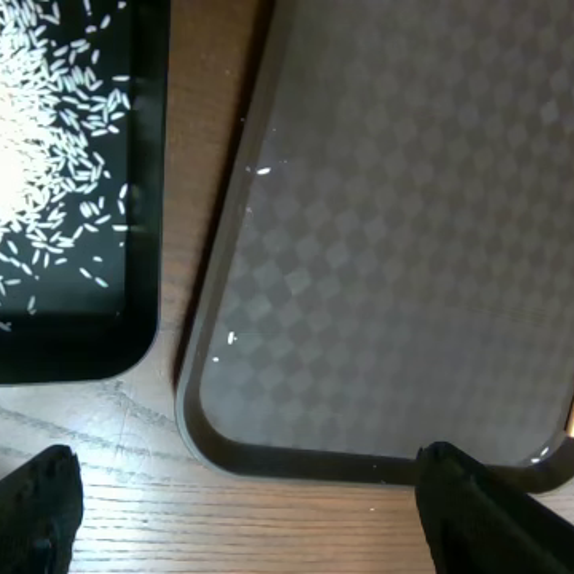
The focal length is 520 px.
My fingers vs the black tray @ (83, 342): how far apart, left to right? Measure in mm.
left: 73 mm
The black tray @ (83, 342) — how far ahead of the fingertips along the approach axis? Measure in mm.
roughly 130 mm
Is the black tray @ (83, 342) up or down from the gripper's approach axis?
down
